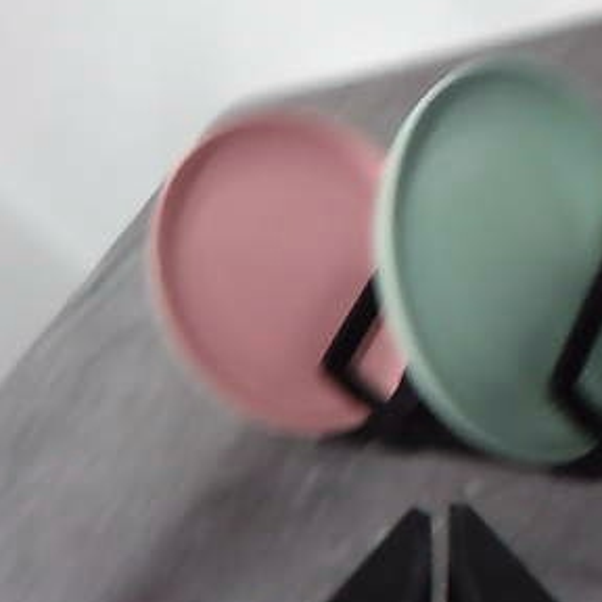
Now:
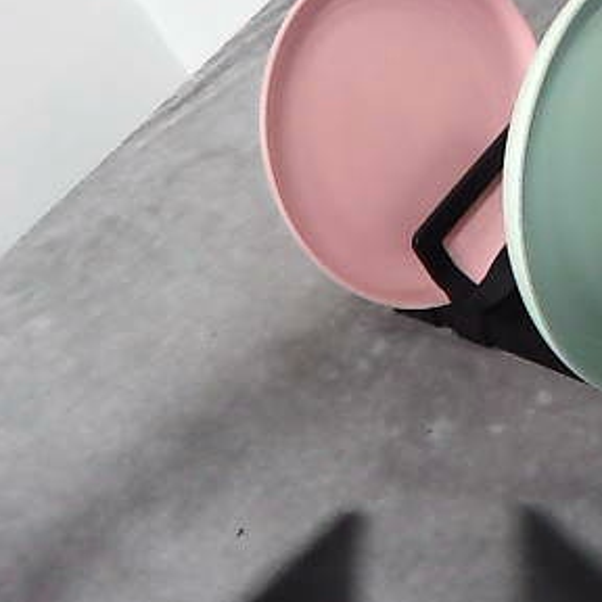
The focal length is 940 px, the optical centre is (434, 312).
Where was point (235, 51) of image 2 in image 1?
[127, 242]
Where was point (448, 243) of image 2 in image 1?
[355, 364]
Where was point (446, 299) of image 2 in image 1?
[365, 417]
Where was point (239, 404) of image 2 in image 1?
[186, 563]
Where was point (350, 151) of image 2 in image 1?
[250, 296]
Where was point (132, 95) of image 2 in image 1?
[37, 297]
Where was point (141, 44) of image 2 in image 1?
[38, 248]
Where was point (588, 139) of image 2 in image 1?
[456, 237]
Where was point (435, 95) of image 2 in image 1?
[320, 231]
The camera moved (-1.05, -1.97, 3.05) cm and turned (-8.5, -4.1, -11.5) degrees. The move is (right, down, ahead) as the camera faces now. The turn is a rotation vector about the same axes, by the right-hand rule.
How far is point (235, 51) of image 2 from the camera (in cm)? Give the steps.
Match in image 1: (127, 242)
Lens distortion: small
Without the rotation = (127, 242) rotated by (8.5, 4.1, 11.5) degrees = (226, 49)
Parallax in x = 226 − 235 = -9 px, too small to triangulate
Estimated depth ≈ 97.9 cm
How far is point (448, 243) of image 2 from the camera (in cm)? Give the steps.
Match in image 1: (355, 364)
Lens distortion: small
Without the rotation = (355, 364) rotated by (8.5, 4.1, 11.5) degrees = (427, 215)
Parallax in y = 215 − 243 = -28 px
Pixels from centre = 215 − 312 = -97 px
Depth = (focal length × move down − pixels from centre × move ahead) ÷ parallax = (940 × (-1.97) − (-97) × 3.05) ÷ (-28) = (-1851.8 − (-295.85)) ÷ (-28) = -1555.95 ÷ (-28) = 55.6 cm
